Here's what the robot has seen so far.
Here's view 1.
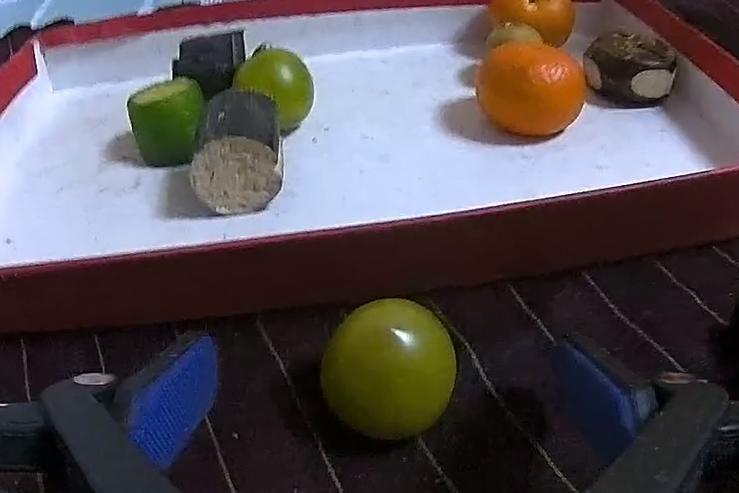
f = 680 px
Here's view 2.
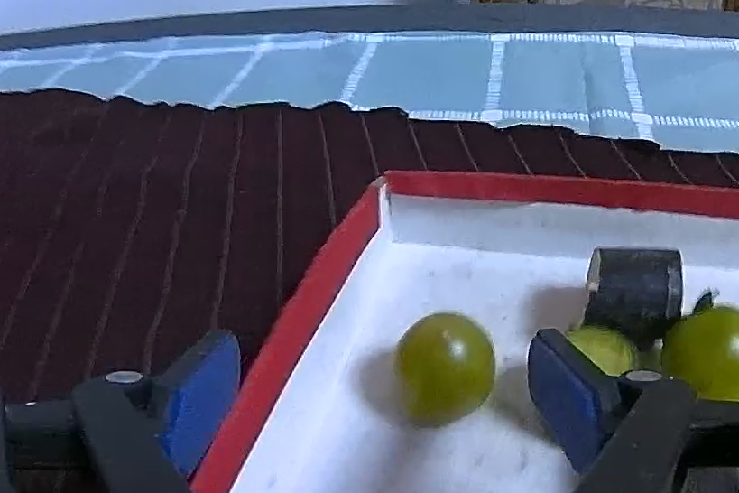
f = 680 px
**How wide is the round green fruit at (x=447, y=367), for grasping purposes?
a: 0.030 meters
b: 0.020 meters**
a

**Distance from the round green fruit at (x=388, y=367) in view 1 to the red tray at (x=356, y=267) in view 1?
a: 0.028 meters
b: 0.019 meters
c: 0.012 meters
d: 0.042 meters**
d

